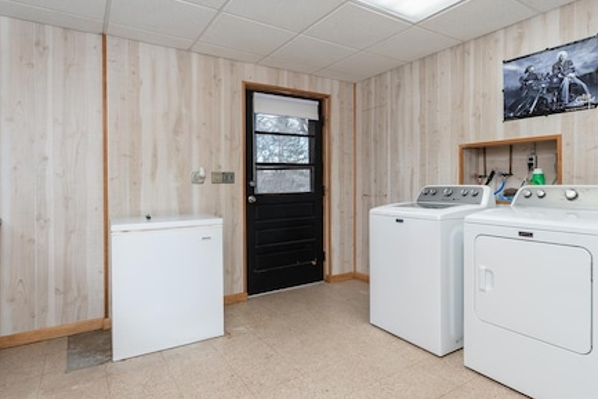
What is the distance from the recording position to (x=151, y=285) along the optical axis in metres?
2.66

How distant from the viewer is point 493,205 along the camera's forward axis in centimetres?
265

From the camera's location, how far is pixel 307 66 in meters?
3.78

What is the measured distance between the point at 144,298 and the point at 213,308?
481mm

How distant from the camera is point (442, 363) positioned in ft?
7.44

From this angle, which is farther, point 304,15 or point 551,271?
point 304,15

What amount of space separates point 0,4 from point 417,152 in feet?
11.1

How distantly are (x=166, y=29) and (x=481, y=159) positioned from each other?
284 centimetres

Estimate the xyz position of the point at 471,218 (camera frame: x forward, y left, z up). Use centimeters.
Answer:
(208, -104, -11)

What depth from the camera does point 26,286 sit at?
2.96 meters

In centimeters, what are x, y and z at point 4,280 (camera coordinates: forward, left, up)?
(289, 206, -57)

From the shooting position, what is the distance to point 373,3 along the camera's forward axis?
2482 mm

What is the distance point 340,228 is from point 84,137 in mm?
2640

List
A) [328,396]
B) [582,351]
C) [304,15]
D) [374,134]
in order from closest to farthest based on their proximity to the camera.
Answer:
[582,351] → [328,396] → [304,15] → [374,134]

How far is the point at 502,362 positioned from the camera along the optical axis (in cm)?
196

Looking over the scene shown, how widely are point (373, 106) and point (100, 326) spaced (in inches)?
131

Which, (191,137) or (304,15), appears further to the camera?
(191,137)

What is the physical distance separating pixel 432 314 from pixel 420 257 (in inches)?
14.8

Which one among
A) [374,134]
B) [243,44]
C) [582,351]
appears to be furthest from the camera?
[374,134]

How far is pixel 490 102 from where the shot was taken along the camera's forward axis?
109 inches

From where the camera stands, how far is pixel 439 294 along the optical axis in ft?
7.59

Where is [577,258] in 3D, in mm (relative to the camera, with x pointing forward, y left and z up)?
(1580, -1311, -278)

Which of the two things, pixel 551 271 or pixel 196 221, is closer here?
pixel 551 271
